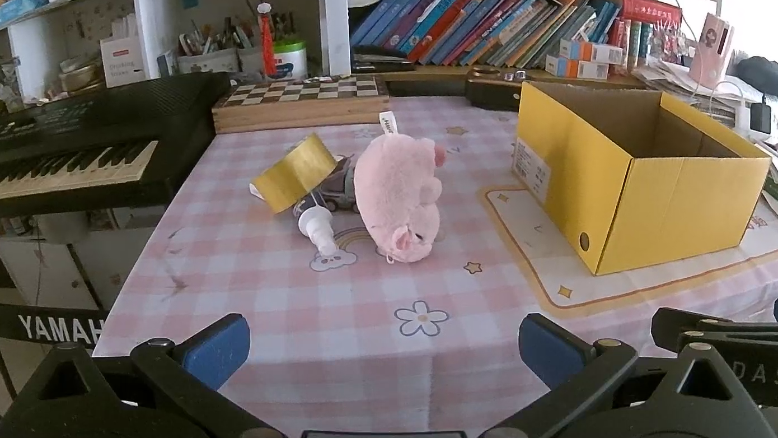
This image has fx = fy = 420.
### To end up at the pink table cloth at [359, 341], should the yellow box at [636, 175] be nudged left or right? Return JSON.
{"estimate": "left"}

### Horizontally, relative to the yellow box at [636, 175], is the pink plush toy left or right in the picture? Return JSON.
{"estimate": "left"}

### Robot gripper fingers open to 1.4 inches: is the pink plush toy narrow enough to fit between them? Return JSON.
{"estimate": false}

